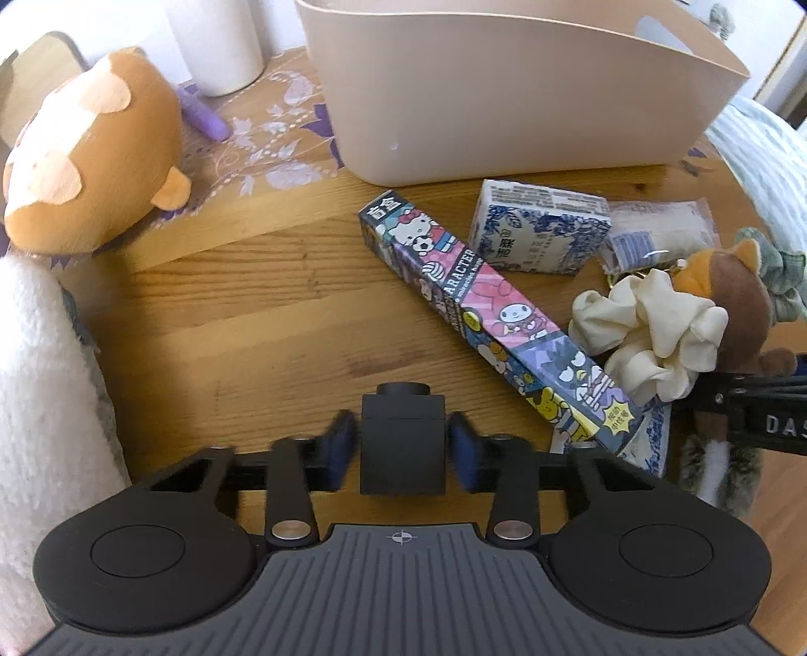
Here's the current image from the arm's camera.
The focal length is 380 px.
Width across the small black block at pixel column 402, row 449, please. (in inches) Probably around 1.2 inches.
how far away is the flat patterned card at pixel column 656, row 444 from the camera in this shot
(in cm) The depth is 15.0 centimetres.
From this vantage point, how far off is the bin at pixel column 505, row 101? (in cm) I'd estimate 14.3 centimetres.
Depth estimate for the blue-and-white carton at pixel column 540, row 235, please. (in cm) 16.3 centimetres from the camera.
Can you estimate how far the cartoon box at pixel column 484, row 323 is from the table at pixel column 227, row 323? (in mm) My estimate is 129 millimetres.
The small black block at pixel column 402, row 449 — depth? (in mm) The camera is 124 millimetres from the small black block at pixel column 402, row 449.
